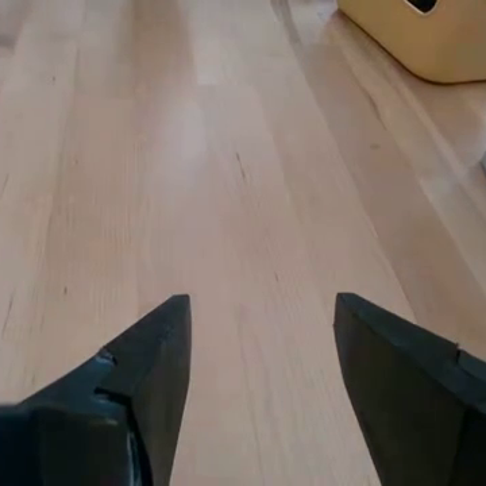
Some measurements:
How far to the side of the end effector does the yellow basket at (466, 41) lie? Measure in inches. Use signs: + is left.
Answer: -7.5
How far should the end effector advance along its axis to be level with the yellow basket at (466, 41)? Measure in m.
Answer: 0.297
